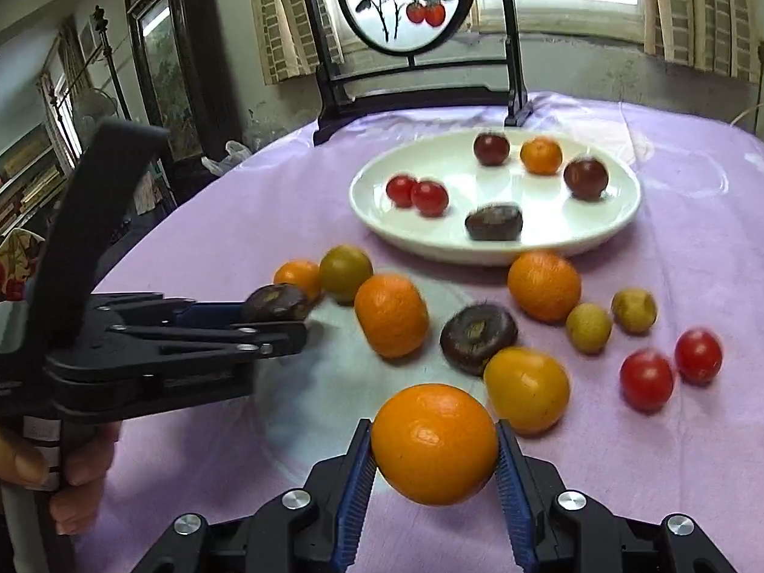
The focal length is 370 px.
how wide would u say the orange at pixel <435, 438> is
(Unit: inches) My estimate is 1.4 in.
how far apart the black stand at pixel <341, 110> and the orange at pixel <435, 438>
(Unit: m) The distance is about 0.689 m.
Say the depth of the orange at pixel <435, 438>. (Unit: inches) The depth is 3.8 in.
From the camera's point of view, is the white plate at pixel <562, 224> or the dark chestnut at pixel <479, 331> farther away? The white plate, by depth.
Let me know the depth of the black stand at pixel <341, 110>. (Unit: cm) I'd say 59.1 cm.
